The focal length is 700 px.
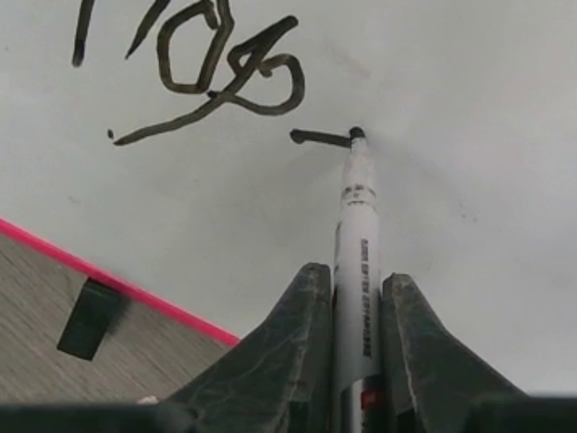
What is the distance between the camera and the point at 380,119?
0.612 ft

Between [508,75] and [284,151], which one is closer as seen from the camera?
[508,75]

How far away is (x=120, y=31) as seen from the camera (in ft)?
0.63

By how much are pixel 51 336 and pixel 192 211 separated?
95 mm

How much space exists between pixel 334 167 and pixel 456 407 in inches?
5.06

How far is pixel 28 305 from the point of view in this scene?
0.924 ft

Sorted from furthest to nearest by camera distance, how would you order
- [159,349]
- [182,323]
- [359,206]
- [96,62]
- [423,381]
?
[159,349]
[182,323]
[96,62]
[359,206]
[423,381]

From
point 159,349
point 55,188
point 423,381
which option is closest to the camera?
point 423,381

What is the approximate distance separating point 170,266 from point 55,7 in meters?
0.09

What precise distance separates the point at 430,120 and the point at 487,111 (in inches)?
0.60

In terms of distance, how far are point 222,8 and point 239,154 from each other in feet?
0.15

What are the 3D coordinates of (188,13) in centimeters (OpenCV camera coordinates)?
(-2.5, -5.2, 18.2)

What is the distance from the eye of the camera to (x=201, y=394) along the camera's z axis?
85 millimetres

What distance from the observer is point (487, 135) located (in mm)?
180

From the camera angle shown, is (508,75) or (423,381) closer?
(423,381)

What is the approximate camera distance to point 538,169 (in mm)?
183

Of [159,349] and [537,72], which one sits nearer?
[537,72]

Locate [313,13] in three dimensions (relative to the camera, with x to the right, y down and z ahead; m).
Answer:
(0.007, -0.050, 0.173)

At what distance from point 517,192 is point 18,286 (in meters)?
0.19

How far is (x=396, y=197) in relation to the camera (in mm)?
201

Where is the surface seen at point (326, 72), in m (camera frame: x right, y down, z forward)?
(0.011, -0.038, 0.182)

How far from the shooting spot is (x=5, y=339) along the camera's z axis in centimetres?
28.0

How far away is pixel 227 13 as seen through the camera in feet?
0.59
